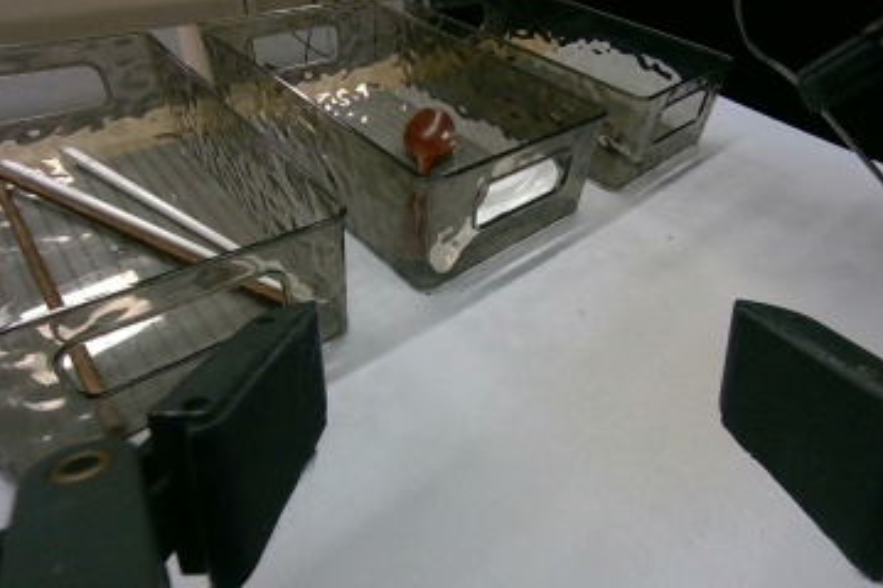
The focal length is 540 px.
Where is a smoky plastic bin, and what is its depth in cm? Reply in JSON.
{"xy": [328, 72], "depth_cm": 47.0}
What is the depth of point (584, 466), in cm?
24.2
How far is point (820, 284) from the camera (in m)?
0.363
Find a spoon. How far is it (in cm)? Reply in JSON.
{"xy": [429, 139], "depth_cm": 39.8}
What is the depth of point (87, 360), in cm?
23.9
